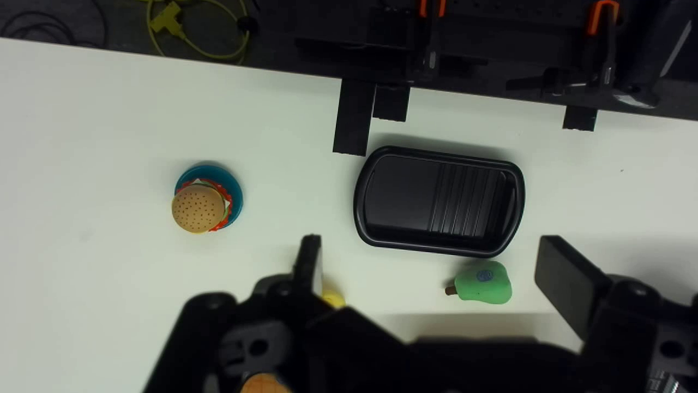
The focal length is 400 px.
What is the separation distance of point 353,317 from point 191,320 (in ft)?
0.14

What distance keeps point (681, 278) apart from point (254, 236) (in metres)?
0.73

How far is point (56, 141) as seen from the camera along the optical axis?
0.57 m

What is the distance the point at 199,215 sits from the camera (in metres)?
0.55

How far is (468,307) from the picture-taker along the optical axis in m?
0.68

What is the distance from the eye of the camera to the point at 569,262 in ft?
0.45

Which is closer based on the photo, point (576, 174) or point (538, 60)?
point (538, 60)

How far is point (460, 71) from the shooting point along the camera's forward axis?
0.62m

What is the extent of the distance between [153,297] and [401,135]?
18.35 inches

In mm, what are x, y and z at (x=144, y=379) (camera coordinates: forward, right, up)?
(672, -345, -304)

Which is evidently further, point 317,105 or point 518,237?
point 518,237

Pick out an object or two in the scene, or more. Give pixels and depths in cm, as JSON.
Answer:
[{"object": "teal plate", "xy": [217, 174], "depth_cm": 58.3}]

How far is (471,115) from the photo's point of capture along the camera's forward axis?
23.63 inches

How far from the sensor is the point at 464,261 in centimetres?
65.4

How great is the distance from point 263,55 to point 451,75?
2.789 feet

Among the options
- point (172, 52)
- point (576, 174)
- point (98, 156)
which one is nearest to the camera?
point (98, 156)

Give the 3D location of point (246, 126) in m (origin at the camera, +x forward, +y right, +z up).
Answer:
(0.583, -0.151, 0.103)

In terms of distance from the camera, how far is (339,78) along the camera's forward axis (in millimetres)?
576
